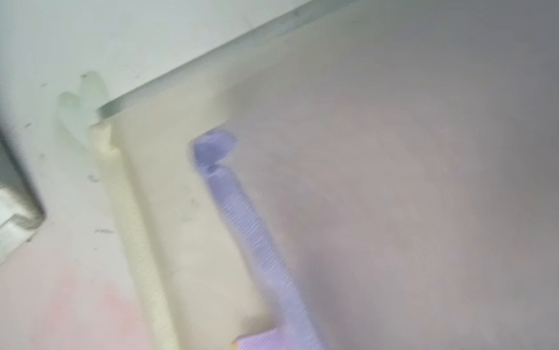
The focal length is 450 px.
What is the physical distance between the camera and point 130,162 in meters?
0.18

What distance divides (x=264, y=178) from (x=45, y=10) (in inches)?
4.41

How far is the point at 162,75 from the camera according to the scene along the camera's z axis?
0.16 metres

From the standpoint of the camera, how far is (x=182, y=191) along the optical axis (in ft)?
0.57

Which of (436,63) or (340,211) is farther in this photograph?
(340,211)

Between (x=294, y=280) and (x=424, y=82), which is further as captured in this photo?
(x=294, y=280)

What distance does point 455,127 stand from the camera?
0.12 meters

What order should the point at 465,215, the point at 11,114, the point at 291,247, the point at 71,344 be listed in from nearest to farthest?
the point at 465,215
the point at 291,247
the point at 11,114
the point at 71,344

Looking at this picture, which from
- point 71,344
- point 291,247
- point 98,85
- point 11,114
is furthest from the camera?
point 71,344

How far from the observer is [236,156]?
155 millimetres

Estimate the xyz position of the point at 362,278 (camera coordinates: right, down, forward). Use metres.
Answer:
(0.026, 0.029, 0.143)

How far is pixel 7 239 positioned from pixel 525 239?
22.7 centimetres

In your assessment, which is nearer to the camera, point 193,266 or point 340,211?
point 340,211

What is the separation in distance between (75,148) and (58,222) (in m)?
0.04

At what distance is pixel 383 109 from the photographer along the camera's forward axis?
0.12 metres

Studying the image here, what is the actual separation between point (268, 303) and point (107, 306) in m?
0.09

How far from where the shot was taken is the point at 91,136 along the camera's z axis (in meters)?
0.19

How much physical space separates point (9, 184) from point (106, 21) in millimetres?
91

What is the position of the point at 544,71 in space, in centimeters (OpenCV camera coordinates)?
(6.3, -2.3, 10.0)

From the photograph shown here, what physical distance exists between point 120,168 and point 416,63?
0.409 feet

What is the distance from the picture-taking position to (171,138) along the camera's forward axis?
0.552 feet

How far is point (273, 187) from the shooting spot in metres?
0.15

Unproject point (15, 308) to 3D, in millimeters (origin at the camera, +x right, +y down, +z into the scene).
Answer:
(-136, 62, 262)
